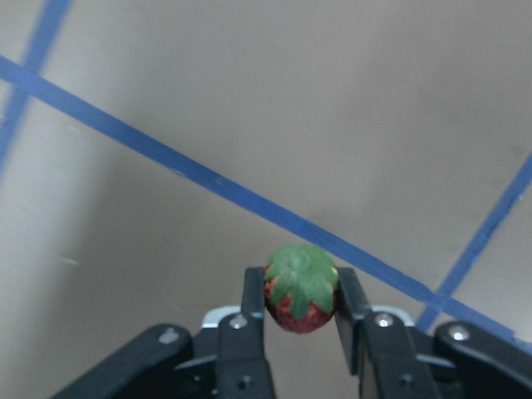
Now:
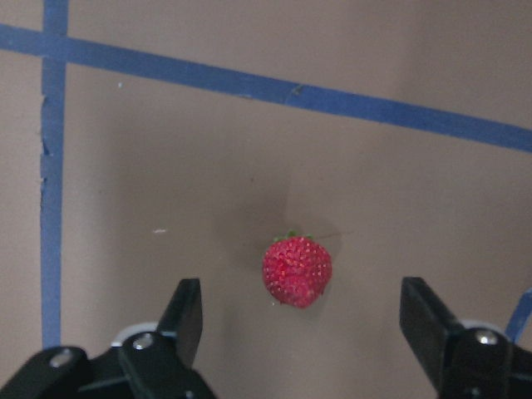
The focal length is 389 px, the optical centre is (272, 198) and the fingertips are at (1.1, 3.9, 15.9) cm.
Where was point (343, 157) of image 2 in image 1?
[245, 245]
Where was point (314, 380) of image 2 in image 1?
out of view
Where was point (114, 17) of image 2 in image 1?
[84, 74]
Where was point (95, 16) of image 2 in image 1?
[68, 68]
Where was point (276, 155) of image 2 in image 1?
[190, 226]
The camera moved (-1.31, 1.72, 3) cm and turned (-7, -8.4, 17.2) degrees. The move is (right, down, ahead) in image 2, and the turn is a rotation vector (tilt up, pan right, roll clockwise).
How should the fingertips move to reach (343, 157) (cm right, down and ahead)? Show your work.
In image 1: (245, 245)
Lens distortion: small
Without the rotation = (245, 245) rotated by (7, 8.4, -17.2) degrees = (309, 195)
Shift in y = 195 - 157 = 38 px
Pixels from centre = 195 - 198 = -3 px
Depth = (focal length · move down - pixels from centre · move ahead) / shift = (389 · 1.72 - (-3) · 3) / 38 = (669.08 - (-9)) / 38 = 678.08 / 38 = 17.8 cm
Right of the camera = (x - centre x) · depth / focal length = (343 - 272) · 17.8 / 389 = 3.2 cm
Down from the camera = (y - centre y) · depth / focal length = (157 - 198) · 17.8 / 389 = -1.9 cm
From the fingertips = (right, down, depth) - fingertips = (3.2, -1.9, 17.8) - (1.1, 3.9, 15.9) = (2.1, -5.8, 1.9) cm
If I closed now, would that point be between the fingertips? no
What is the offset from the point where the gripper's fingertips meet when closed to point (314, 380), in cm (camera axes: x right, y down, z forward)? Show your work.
In image 1: out of view, so can't triangulate
Depth by eye ≈ 21.9 cm
Right of the camera = (x - centre x) · depth / focal length = (314 - 272) · 21.9 / 389 = 2.4 cm
Down from the camera = (y - centre y) · depth / focal length = (380 - 198) · 21.9 / 389 = 10.2 cm
From the fingertips = (right, down, depth) - fingertips = (2.4, 10.2, 21.9) - (1.1, 3.9, 15.9) = (1.3, 6.3, 6.0) cm
If I closed now, would that point be between the fingertips? no
